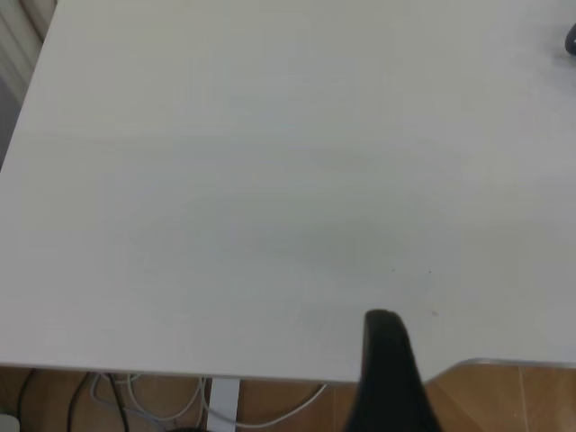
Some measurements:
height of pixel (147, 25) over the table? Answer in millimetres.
0
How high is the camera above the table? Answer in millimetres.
474
